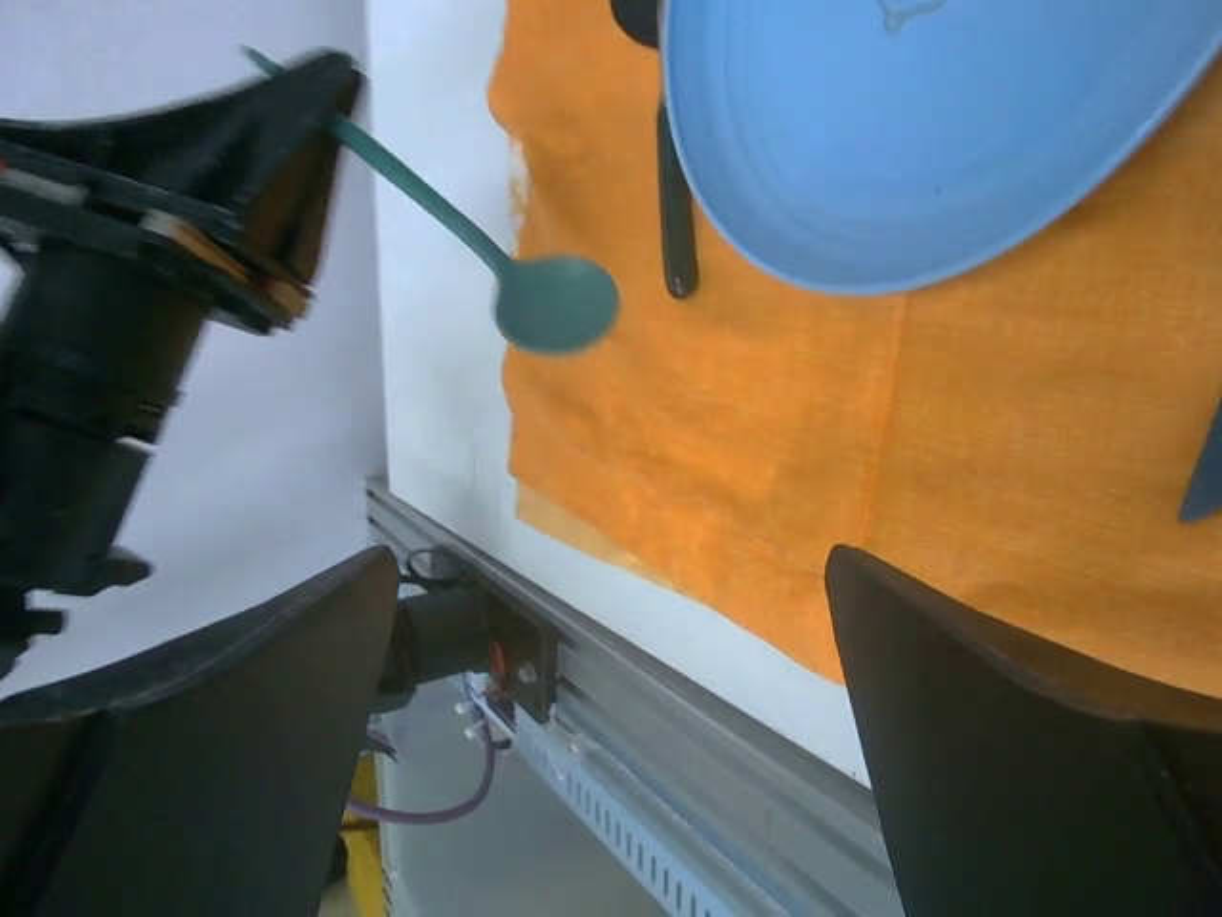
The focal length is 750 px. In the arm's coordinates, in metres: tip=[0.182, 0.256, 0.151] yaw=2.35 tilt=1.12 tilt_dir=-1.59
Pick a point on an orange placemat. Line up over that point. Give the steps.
Orange placemat: at (990, 428)
Where the gripper would land: (982, 478)
Error right in the image ≈ 0.001 m
Error up in the image ≈ 0.016 m
Image right, in the arm's axes = (cos(yaw), sin(yaw)) = (cos(2.35), sin(2.35)) = (-0.703, 0.711)
Image up, in the arm's axes = (-sin(yaw), cos(yaw)) = (-0.711, -0.703)
Move = error right × image right + error up × image up = 0.001 × (-0.703, 0.711) + 0.016 × (-0.711, -0.703) = (-0.012, -0.011) m
New position = tip + move = (0.182, 0.256) + (-0.012, -0.011) = (0.170, 0.245) m
Distance to move = √((-0.012)² + (-0.011)²) = 0.016 m
Lined up before the move (within 0.02 m)? 0.016 < 0.02, so yes
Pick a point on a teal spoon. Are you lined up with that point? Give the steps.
Teal spoon: at (558, 300)
Where the gripper would land: (982, 478)
Error right in the image ≈ -0.096 m
Error up in the image ≈ 0.054 m
Image right, in the arm's axes = (cos(yaw), sin(yaw)) = (cos(2.35), sin(2.35)) = (-0.703, 0.711)
Image up, in the arm's axes = (-sin(yaw), cos(yaw)) = (-0.711, -0.703)
Move = error right × image right + error up × image up = -0.096 × (-0.703, 0.711) + 0.054 × (-0.711, -0.703) = (0.029, -0.106) m
New position = tip + move = (0.182, 0.256) + (0.029, -0.106) = (0.211, 0.150) m
Distance to move = √(0.029² + (-0.106)²) = 0.110 m
Lined up (within 0.02 m)? 0.110 ≥ 0.02, so no
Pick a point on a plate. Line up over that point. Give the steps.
Plate: at (871, 144)
Where the gripper would land: (982, 478)
Error right in the image ≈ -0.047 m
Error up in the image ≈ 0.105 m
Image right, in the arm's axes = (cos(yaw), sin(yaw)) = (cos(2.35), sin(2.35)) = (-0.703, 0.711)
Image up, in the arm's axes = (-sin(yaw), cos(yaw)) = (-0.711, -0.703)
Move = error right × image right + error up × image up = -0.047 × (-0.703, 0.711) + 0.105 × (-0.711, -0.703) = (-0.042, -0.107) m
New position = tip + move = (0.182, 0.256) + (-0.042, -0.107) = (0.140, 0.149) m
Distance to move = √((-0.042)² + (-0.107)²) = 0.115 m
Lined up before the move (within 0.02 m)? 0.115 ≥ 0.02, so no
